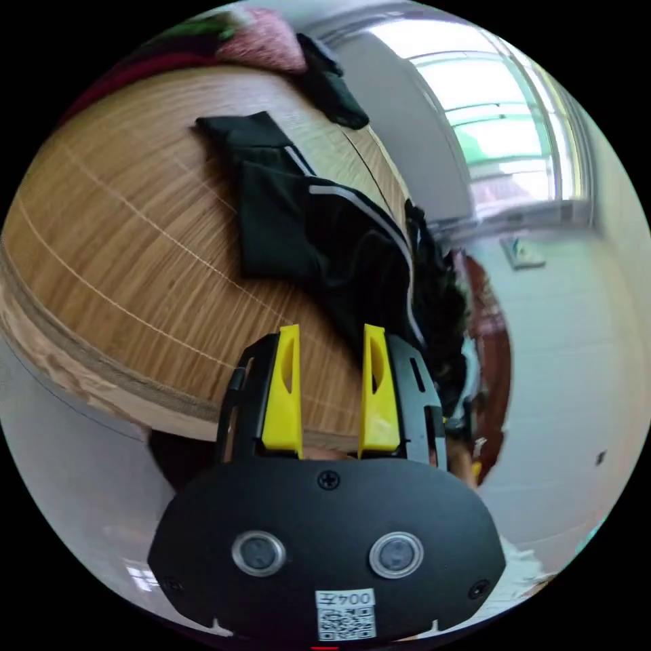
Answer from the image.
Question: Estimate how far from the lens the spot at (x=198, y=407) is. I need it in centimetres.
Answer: 16.8cm.

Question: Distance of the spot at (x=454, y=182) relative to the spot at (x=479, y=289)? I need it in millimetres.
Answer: 1332mm.

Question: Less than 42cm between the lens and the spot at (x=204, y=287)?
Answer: Yes.

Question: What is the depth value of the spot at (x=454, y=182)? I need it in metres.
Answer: 1.560m.

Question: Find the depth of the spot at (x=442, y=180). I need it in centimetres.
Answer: 158.8cm.

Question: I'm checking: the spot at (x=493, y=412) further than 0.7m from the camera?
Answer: Yes.

